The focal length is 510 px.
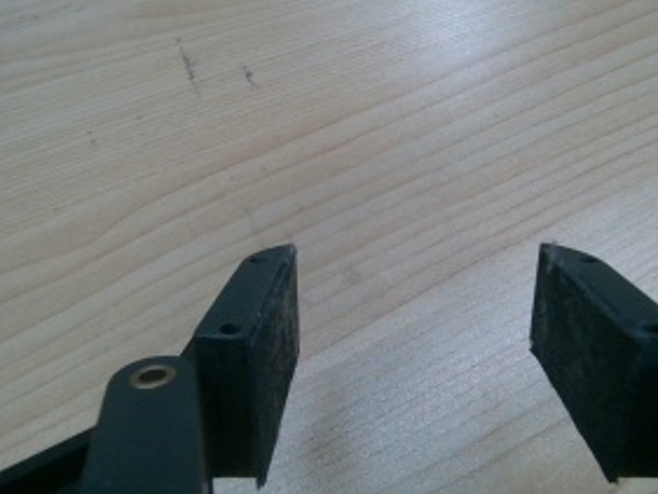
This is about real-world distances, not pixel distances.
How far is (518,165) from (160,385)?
0.457ft

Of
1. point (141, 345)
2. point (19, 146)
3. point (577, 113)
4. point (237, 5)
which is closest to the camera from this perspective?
point (141, 345)

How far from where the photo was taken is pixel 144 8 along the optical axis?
237mm

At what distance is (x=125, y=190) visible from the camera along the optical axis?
7.12 inches

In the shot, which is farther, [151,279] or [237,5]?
[237,5]

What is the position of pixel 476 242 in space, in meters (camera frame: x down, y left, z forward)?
(-0.001, -0.045, 0.153)

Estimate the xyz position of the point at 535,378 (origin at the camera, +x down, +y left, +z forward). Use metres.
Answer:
(0.035, -0.054, 0.130)

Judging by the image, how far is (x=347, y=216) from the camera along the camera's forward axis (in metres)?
0.164

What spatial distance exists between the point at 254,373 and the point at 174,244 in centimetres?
10.3

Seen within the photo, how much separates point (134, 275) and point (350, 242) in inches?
2.67

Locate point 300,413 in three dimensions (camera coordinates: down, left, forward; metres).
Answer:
(0.044, 0.007, 0.133)

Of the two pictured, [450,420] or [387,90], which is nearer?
[450,420]

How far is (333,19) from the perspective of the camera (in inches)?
8.60

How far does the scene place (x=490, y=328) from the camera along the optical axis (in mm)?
138

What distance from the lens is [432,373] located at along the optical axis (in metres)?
0.134

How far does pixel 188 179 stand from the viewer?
18.0 centimetres

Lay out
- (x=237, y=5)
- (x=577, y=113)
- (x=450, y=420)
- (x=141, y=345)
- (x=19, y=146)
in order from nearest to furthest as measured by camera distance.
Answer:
(x=450, y=420), (x=141, y=345), (x=577, y=113), (x=19, y=146), (x=237, y=5)

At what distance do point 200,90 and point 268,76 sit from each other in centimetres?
2.7

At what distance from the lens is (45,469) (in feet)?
0.207

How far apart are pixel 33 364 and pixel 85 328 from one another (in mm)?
16

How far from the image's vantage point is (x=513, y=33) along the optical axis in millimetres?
202

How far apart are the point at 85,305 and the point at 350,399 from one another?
8.6 cm

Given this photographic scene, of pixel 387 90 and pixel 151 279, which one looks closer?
pixel 151 279
